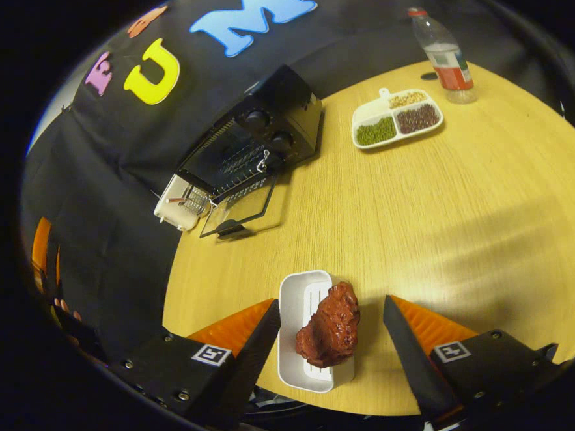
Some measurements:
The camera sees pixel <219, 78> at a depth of 535 millimetres.
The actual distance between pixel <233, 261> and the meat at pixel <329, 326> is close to 318 millimetres.
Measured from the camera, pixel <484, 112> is 161 millimetres away.
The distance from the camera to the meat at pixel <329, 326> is 131 millimetres.
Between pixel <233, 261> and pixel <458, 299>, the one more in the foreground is pixel <458, 299>.
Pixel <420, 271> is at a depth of 160 millimetres.
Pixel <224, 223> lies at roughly 427 millimetres from the camera.
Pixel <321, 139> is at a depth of 417 millimetres.
